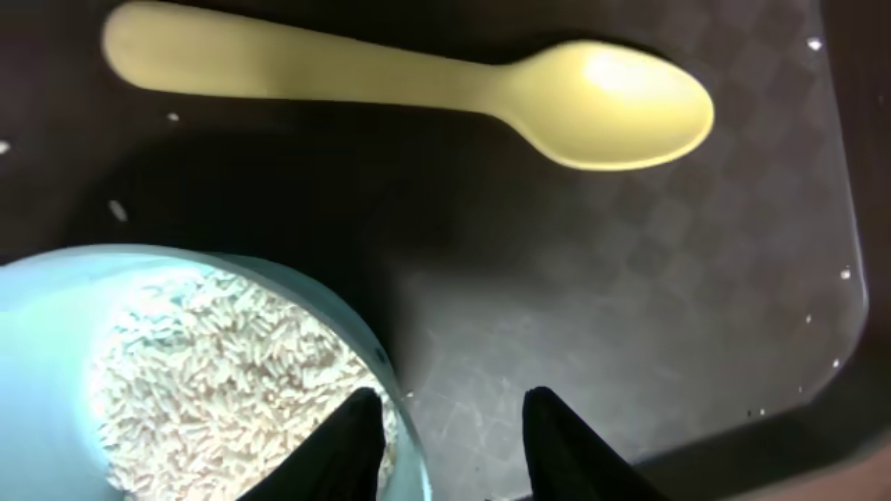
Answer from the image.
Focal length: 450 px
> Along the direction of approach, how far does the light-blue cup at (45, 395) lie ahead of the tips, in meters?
About 0.016 m.
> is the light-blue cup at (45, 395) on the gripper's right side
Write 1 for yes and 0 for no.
0
